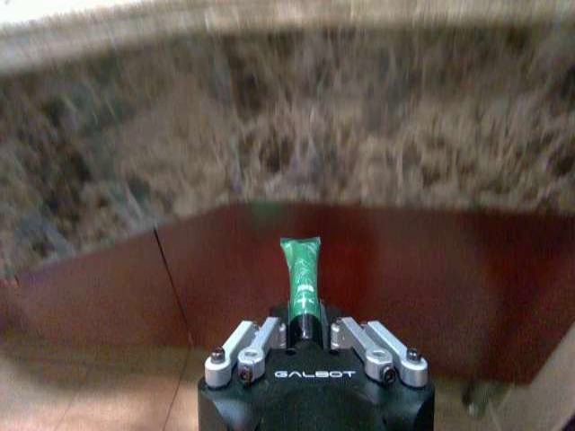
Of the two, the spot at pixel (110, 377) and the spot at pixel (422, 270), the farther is the spot at pixel (110, 377).
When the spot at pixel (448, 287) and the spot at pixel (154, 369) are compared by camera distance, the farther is the spot at pixel (154, 369).
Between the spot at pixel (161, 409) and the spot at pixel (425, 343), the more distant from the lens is the spot at pixel (161, 409).
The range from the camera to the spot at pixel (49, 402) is 76 cm.
